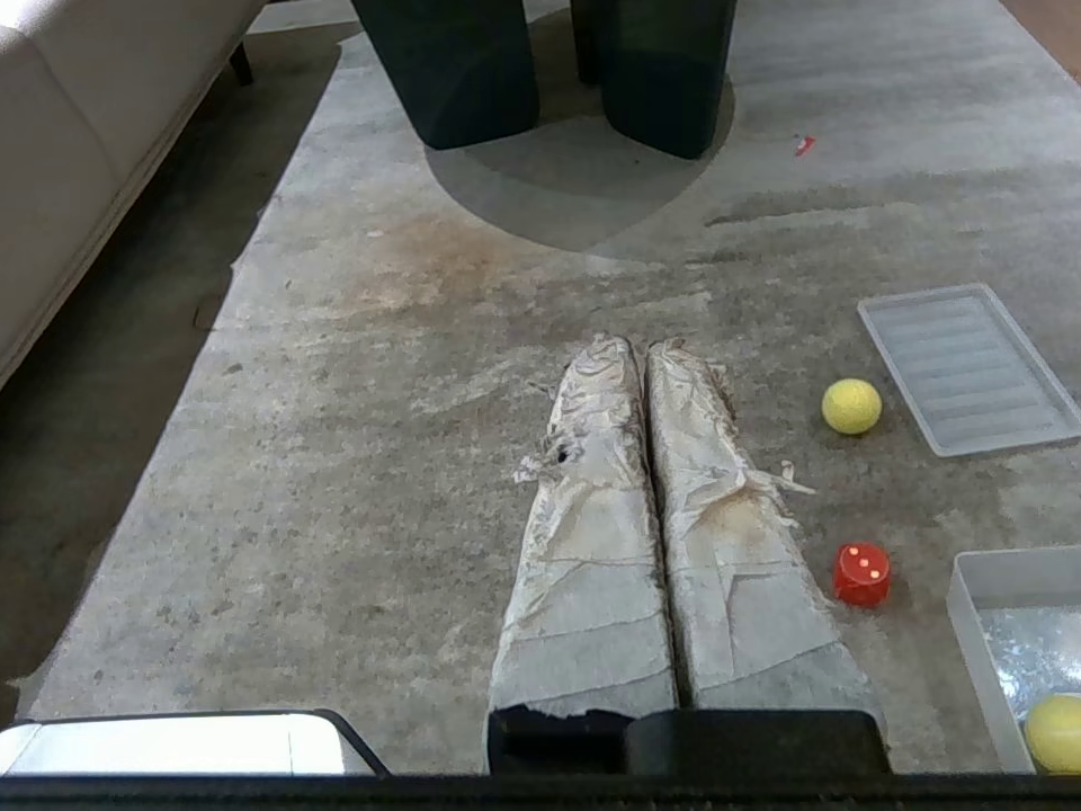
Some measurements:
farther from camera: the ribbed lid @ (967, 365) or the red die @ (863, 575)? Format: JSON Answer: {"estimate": "ribbed lid"}
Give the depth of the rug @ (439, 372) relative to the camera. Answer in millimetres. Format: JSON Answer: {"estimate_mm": 1018}
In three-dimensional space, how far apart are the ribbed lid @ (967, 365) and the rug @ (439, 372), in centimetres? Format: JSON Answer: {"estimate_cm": 69.7}
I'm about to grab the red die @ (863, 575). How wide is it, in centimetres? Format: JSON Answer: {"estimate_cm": 5.3}
